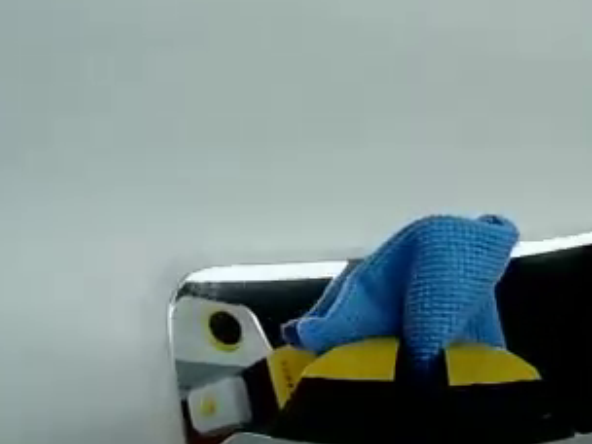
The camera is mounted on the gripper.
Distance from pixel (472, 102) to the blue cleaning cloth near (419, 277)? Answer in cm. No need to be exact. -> 10
